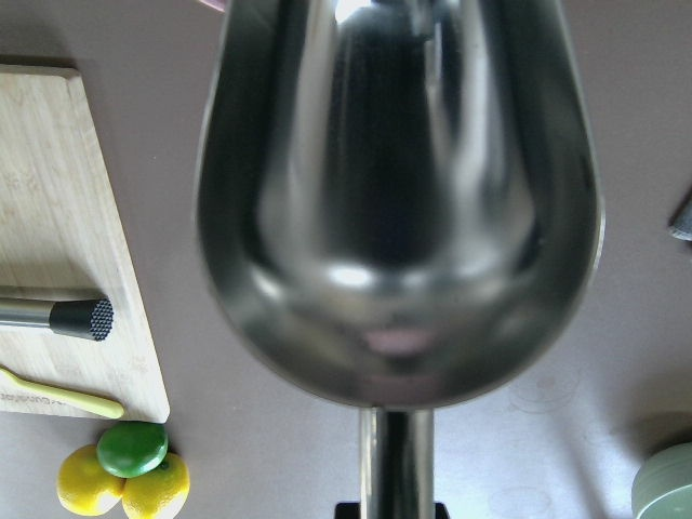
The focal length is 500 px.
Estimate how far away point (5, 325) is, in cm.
37.4
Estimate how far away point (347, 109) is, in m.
0.10
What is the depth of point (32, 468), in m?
0.57
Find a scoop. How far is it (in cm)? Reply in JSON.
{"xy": [400, 216], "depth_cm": 9.9}
